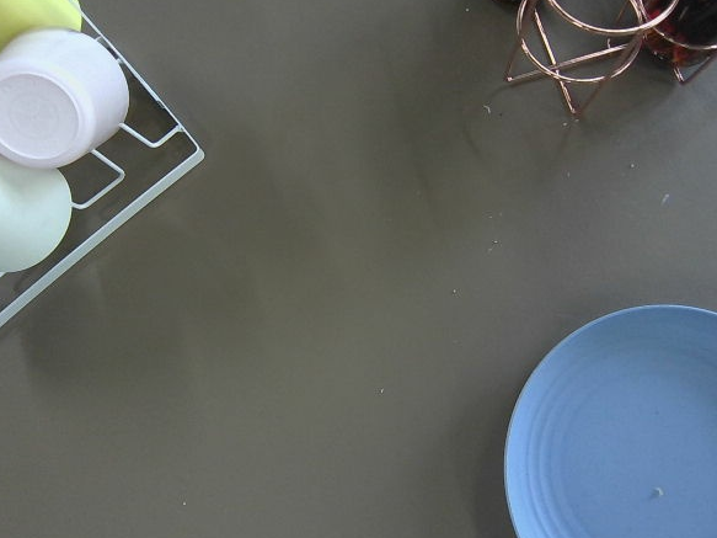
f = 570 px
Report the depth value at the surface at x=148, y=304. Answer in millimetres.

Its depth is about 436 millimetres.

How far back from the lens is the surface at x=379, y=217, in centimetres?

Estimated at 44.0 centimetres.

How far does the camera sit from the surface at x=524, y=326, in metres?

Roughly 0.420 metres from the viewpoint.

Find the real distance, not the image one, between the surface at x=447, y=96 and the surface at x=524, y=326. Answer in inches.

Best guess: 7.5 inches.

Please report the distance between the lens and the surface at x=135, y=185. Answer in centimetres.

45.1 centimetres, roughly.

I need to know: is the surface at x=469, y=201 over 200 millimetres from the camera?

Yep.

